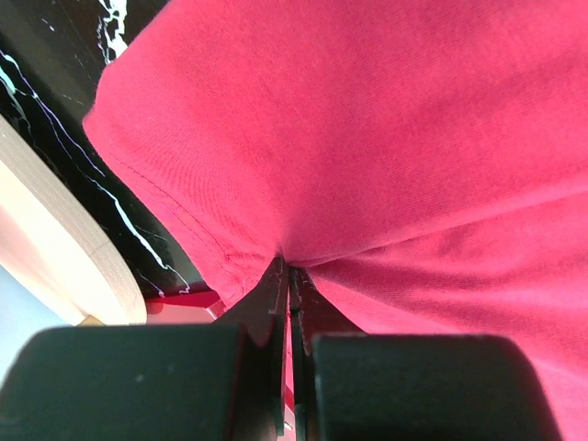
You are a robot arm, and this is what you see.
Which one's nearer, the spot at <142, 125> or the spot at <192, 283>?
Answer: The spot at <142, 125> is closest.
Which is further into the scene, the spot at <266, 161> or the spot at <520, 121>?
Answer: the spot at <266, 161>
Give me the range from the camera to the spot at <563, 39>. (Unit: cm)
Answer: I'd say 7.0 centimeters.
